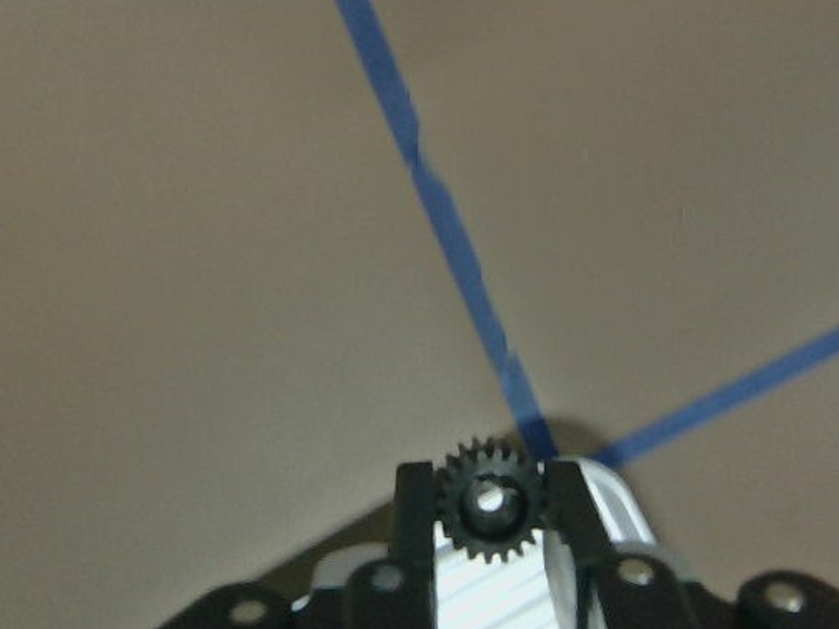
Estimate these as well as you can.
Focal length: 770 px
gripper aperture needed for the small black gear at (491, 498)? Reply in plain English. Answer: The small black gear at (491, 498) is roughly 1.9 centimetres across.
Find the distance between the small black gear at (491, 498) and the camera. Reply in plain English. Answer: Measured from the camera, the small black gear at (491, 498) is 14.3 centimetres away.
